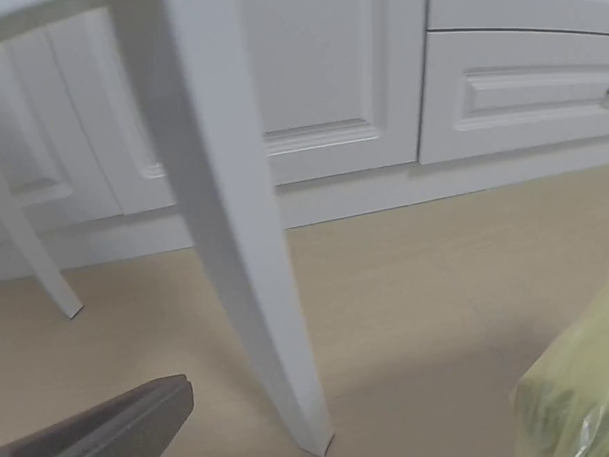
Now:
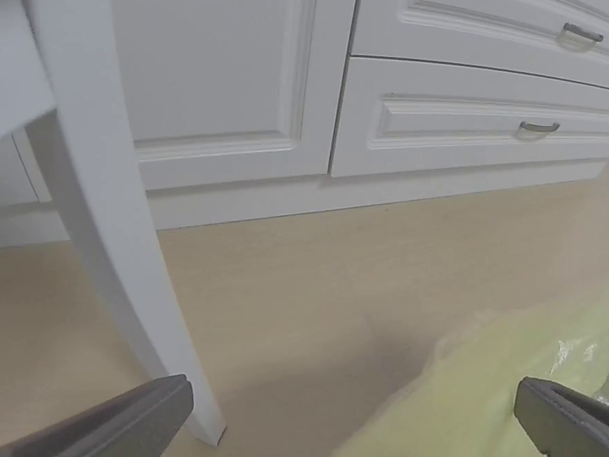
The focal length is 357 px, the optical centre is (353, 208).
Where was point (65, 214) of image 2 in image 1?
[167, 158]
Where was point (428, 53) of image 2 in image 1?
[506, 21]
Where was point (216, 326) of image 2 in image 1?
[315, 327]
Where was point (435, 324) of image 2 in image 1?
[548, 309]
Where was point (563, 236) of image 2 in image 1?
out of view
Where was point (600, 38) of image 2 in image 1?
out of view
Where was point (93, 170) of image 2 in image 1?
[202, 73]
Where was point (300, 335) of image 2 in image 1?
[405, 330]
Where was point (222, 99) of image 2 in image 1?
[302, 91]
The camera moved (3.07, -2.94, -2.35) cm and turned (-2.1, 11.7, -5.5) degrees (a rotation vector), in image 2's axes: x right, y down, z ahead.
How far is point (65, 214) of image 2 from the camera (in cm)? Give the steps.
Match in image 1: (167, 158)
Lens distortion: too large to triangulate
Depth by eye ≈ 10.7 cm
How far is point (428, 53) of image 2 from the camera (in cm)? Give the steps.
Match in image 1: (506, 21)
Lens distortion: too large to triangulate
Depth by eye ≈ 43.9 cm
